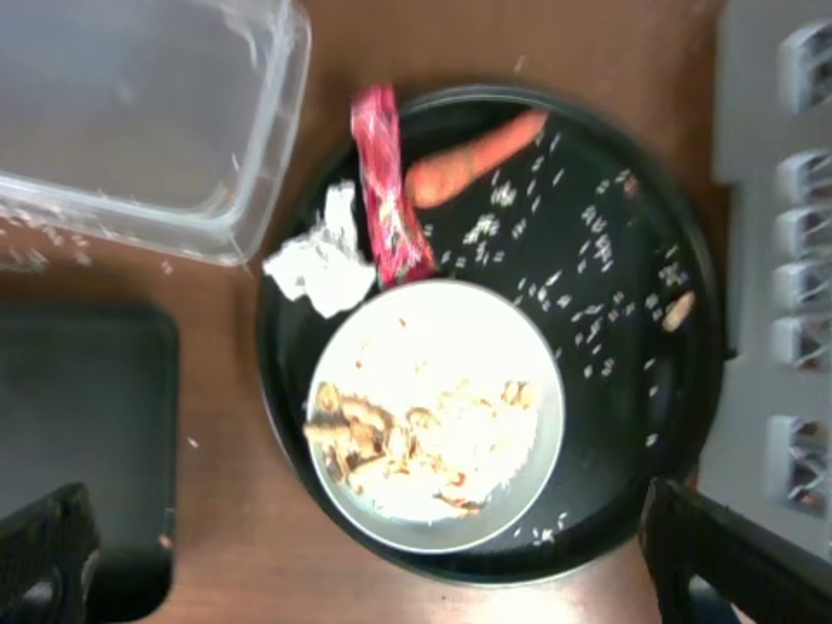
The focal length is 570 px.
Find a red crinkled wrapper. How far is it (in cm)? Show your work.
Location: (401, 250)
Edges: (363, 92), (409, 282)
Span in the image = √((409 − 363)² + (282 − 92)²) = 195 px
Actual span ≈ 13.4 cm
Depth = focal length × actual span ÷ span in the image = 570 × 13.4 ÷ 195 = 39.2 cm
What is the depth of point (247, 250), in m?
0.387
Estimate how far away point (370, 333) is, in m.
0.396
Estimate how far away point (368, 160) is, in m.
0.383
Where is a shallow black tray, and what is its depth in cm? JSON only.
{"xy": [633, 408], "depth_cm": 44.5}
